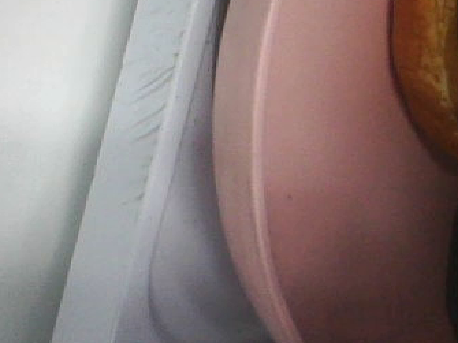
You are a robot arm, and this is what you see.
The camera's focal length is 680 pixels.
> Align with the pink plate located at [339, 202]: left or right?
right
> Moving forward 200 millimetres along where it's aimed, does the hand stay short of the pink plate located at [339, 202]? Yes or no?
no
